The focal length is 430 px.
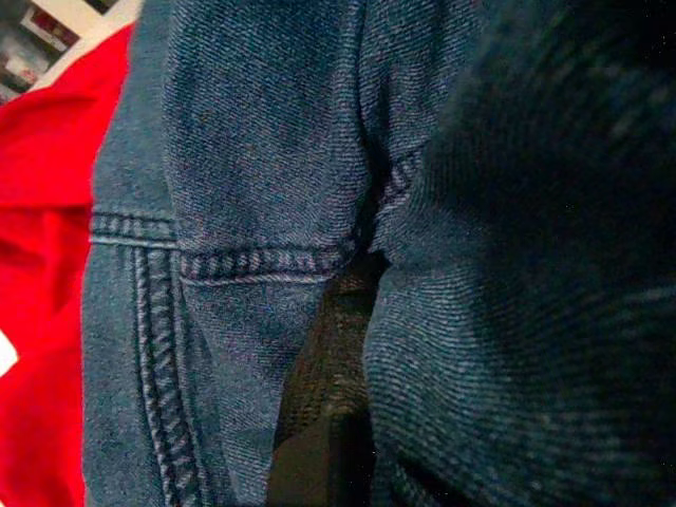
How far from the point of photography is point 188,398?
113 millimetres

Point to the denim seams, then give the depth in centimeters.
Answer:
(244,264), 9.9 centimeters

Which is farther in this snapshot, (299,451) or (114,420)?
(114,420)

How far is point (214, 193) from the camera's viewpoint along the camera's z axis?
9.5cm

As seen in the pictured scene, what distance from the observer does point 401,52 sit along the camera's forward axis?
0.260 feet

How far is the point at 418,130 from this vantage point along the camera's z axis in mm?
83

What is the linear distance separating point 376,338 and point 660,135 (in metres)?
0.047

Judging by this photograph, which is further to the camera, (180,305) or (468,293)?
(180,305)

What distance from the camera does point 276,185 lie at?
0.093 metres

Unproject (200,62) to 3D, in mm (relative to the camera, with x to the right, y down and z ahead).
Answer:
(-28, -39, 87)

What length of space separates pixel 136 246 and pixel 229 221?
3.8 cm

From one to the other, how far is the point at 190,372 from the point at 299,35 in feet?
0.281

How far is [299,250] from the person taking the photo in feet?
0.321

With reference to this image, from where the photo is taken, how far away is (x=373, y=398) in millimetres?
62

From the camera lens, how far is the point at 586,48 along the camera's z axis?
6.0 cm

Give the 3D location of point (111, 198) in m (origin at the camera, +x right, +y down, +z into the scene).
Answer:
(-0.066, -0.016, 0.124)

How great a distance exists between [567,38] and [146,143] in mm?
102
